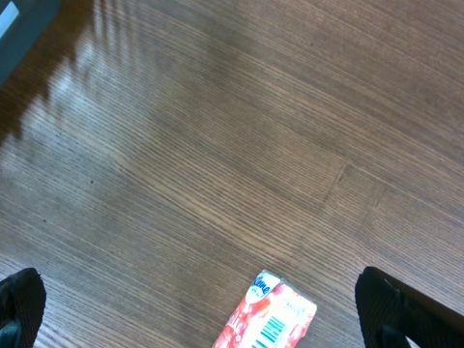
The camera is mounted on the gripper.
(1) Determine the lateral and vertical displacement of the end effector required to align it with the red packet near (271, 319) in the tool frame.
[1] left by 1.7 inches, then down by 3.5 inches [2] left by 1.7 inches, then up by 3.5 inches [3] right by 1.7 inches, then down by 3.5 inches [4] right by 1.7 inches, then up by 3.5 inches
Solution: 3
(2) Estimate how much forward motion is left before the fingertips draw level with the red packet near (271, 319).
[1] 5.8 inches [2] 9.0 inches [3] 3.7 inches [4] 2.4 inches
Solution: 4
